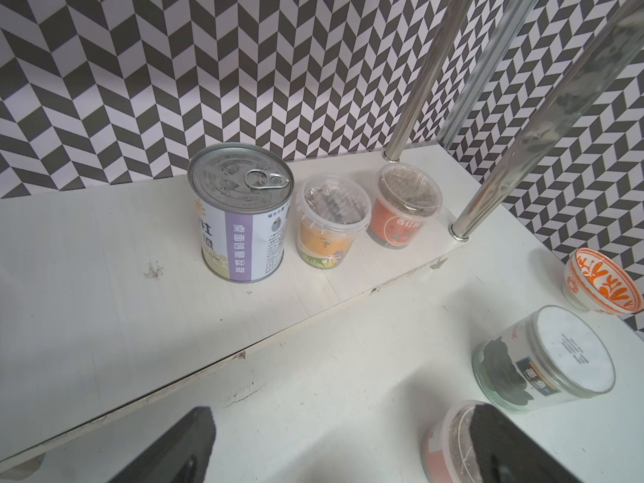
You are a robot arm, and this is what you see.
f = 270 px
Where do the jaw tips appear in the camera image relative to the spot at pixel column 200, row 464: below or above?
The jaw tips appear above the spot at pixel column 200, row 464 in the camera image.

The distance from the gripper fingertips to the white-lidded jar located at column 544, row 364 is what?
About 0.264 m from the white-lidded jar located at column 544, row 364.

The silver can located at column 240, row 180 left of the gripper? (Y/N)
Y.

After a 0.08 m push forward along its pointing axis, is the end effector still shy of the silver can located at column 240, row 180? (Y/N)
Y.

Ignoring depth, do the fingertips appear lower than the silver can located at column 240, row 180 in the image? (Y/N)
Y.

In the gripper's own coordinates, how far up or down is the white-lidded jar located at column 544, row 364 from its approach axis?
The TCP, moving up or down in the gripper's frame to center on the white-lidded jar located at column 544, row 364, needs to go 0.112 m down.

